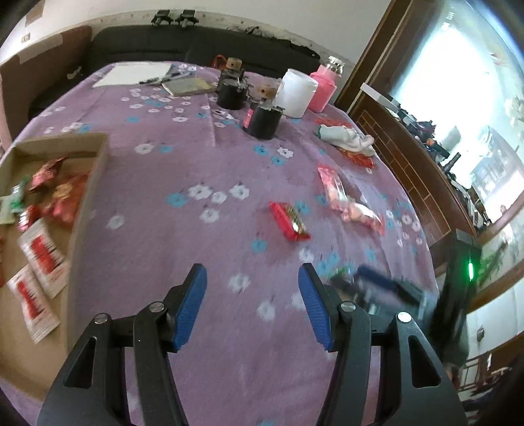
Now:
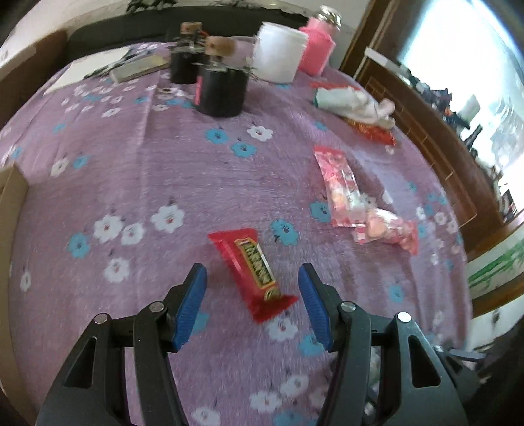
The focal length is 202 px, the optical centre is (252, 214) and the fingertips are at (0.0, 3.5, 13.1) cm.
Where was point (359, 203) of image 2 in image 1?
[344, 198]
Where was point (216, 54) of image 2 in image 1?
[263, 97]
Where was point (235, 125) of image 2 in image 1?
[270, 146]
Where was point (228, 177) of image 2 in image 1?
[270, 175]
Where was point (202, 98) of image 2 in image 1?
[250, 124]
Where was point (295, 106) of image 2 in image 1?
[306, 137]
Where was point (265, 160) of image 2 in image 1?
[290, 168]
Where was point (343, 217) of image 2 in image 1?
[335, 204]
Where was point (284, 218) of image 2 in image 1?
[302, 201]
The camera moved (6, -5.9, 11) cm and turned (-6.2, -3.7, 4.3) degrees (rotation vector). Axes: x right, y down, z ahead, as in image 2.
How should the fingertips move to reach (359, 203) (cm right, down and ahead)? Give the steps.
Match in image 1: (344, 198)
Lens distortion: too large to triangulate
Depth ≈ 17.3 cm
Right of the camera ≈ 10.1 cm
Down from the camera ≈ -1.0 cm
From the fingertips = (right, down, depth) − fingertips = (10.1, -1.0, 17.3) − (0.0, 3.5, 13.1) = (10.1, -4.5, 4.2) cm
Is that point where the fingertips would close? no
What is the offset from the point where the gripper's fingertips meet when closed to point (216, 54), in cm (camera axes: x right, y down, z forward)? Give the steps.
Match in image 1: (263, 97)
Lens distortion: too large to triangulate
Depth ≈ 16.2 cm
Right of the camera ≈ -3.8 cm
Down from the camera ≈ -16.9 cm
From the fingertips = (right, down, depth) − fingertips = (-3.8, -16.9, 16.2) − (0.0, 3.5, 13.1) = (-3.8, -20.4, 3.1) cm
Is that point where the fingertips would close? no
